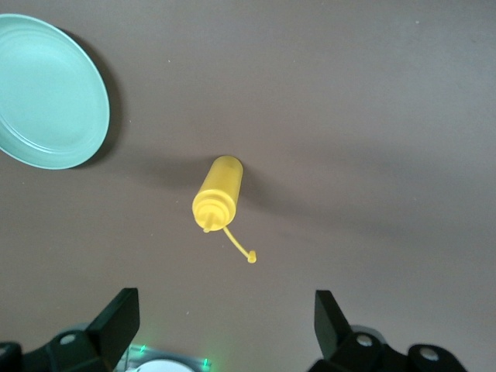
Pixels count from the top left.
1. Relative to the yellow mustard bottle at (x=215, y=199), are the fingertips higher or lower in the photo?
Lower
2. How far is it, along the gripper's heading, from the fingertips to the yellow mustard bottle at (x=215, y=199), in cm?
15.5cm
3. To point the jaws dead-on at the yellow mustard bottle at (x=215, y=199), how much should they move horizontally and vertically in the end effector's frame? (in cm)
Left 2.3cm, up 2.9cm
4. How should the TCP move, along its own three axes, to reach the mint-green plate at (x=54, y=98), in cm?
Left 26.1cm, up 15.4cm, forward 27.5cm
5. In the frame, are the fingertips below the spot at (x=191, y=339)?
No
